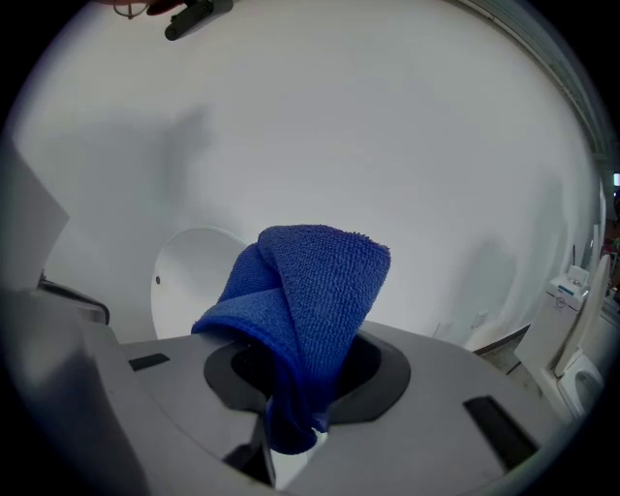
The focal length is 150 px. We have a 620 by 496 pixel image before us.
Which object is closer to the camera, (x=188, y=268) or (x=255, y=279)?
(x=255, y=279)

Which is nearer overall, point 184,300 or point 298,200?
point 184,300

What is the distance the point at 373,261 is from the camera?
6.7 cm

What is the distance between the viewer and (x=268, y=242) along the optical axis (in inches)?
4.12

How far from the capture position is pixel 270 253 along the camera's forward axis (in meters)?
0.103

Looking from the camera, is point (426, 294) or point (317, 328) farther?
point (426, 294)

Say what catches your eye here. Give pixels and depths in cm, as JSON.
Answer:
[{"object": "cloth", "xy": [305, 299], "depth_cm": 7.2}, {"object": "lid", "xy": [189, 282], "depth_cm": 20.7}]

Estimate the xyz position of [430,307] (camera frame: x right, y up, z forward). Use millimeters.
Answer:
(468, -248, 454)

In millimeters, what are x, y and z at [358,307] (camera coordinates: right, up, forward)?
(22, -30, 64)

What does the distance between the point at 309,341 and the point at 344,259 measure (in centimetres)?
4.5

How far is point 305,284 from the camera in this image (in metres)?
0.076

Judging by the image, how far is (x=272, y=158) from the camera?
411mm

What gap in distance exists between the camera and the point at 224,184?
460 mm

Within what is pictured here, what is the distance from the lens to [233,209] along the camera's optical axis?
18.84 inches

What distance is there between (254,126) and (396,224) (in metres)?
0.559

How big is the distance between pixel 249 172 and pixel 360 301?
20.04 inches

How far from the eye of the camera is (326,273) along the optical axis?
0.071 metres

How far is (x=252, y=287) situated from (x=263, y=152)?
0.462m
